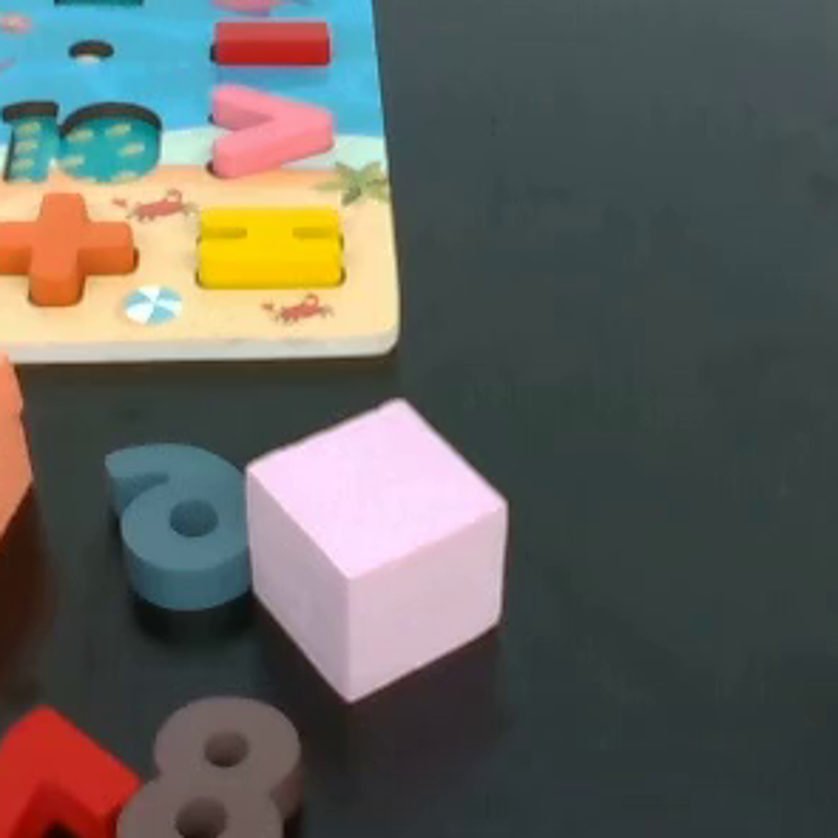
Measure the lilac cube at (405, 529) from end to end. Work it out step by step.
True size ≈ 5.4 cm
Opposite edges: (263, 601), (489, 488)
Size in the image = √((489 - 263)² + (601 - 488)²) = 253 px
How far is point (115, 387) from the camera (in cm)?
41.4
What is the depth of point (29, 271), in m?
0.438
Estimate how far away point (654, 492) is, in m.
0.398
